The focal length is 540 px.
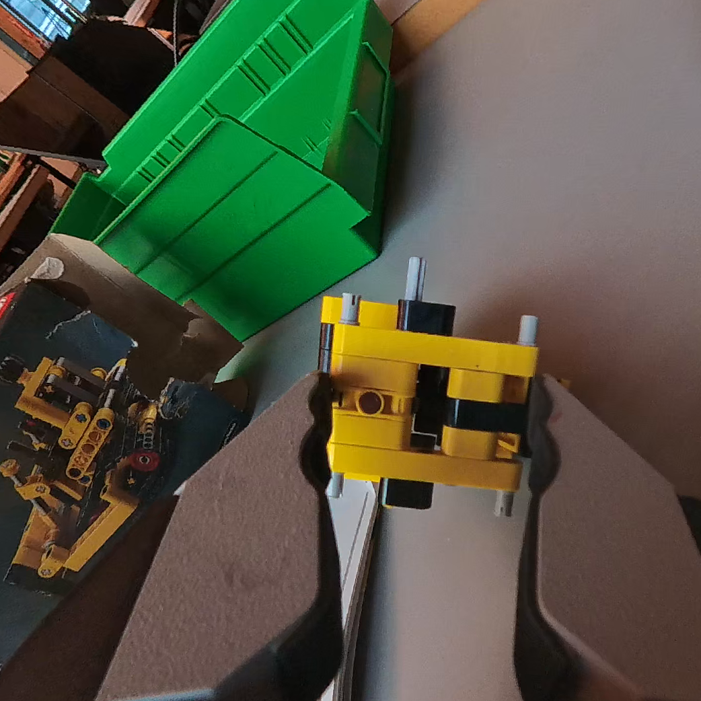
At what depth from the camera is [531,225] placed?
233 mm

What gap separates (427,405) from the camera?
0.497ft

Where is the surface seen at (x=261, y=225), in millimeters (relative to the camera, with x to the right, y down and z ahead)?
(-41, -60, 298)

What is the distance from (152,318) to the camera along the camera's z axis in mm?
304

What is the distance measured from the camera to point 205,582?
76 mm

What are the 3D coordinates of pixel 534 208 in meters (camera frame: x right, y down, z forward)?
(0.082, -0.060, 0.238)

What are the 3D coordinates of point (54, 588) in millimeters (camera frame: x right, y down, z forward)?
(-115, 97, 224)

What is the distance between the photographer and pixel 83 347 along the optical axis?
0.840 feet

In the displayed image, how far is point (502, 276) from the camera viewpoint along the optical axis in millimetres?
229

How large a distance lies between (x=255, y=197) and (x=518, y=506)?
0.641 ft

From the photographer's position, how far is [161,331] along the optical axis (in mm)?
315

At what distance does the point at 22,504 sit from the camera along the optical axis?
0.739 feet

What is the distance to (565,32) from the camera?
0.980 ft
